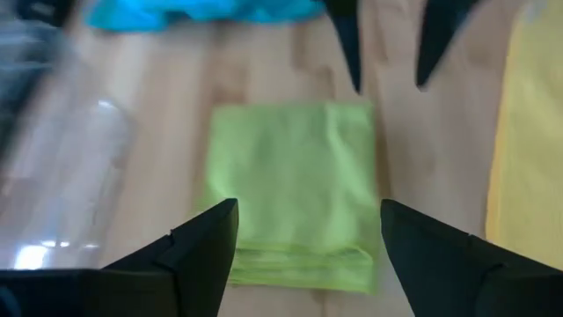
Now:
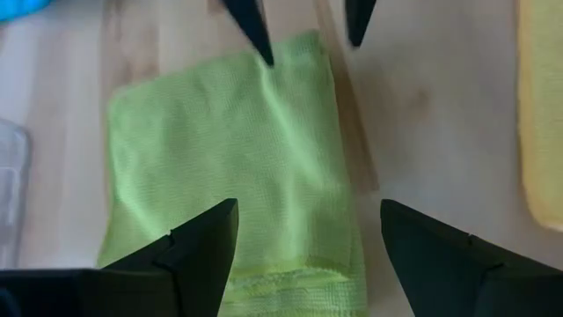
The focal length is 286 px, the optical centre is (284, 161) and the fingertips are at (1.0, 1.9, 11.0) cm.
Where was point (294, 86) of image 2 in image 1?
[352, 136]
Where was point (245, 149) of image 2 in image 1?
[311, 168]
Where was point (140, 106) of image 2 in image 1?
[237, 123]
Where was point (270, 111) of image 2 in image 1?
[332, 148]
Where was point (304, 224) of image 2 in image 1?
[348, 224]
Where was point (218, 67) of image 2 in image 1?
[298, 110]
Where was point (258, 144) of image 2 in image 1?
[320, 167]
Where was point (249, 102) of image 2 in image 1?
[318, 139]
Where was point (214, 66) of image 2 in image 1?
[295, 109]
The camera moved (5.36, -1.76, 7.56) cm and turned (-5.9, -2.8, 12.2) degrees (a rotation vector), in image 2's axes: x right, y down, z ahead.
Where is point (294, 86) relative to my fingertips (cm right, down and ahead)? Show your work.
Match in image 1: (352, 136)
Lens distortion: small
Without the rotation = (352, 136) rotated by (5.9, 2.8, -12.2) degrees = (358, 90)
Disparity in x = 358 - 294 = 64 px
Pixels from centre = 358 - 284 = 74 px
Depth = (focal length * move right - pixels from centre * move ahead) / disparity = (286 * 5.36 - 74 * 7.56) / 64 = (1532.96 - 559.44) / 64 = 973.52 / 64 = 15.2 cm
Right of the camera = (x - centre x) * depth / focal length = (294 - 284) * 15.2 / 286 = 0.5 cm
Down from the camera = (y - centre y) * depth / focal length = (86 - 161) * 15.2 / 286 = -4.0 cm
From the fingertips = (right, down, depth) - fingertips = (0.5, -4.0, 15.2) - (1.0, 1.9, 11.0) = (-0.5, -5.9, 4.2) cm
Is that point where the fingertips would close? no
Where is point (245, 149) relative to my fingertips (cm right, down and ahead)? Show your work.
Match in image 1: (311, 168)
Lens distortion: small
Without the rotation = (311, 168) rotated by (5.9, 2.8, -12.2) degrees = (323, 131)
Disparity in x = 323 - 245 = 78 px
Pixels from centre = 323 - 284 = 39 px
Depth = (focal length * move right - pixels from centre * move ahead) / disparity = (286 * 5.36 - 39 * 7.56) / 78 = (1532.96 - 294.84) / 78 = 1238.12 / 78 = 15.9 cm
Right of the camera = (x - centre x) * depth / focal length = (245 - 284) * 15.9 / 286 = -2.2 cm
Down from the camera = (y - centre y) * depth / focal length = (149 - 161) * 15.9 / 286 = -0.7 cm
From the fingertips = (right, down, depth) - fingertips = (-2.2, -0.7, 15.9) - (1.0, 1.9, 11.0) = (-3.2, -2.6, 4.9) cm
Is that point where the fingertips would close? no
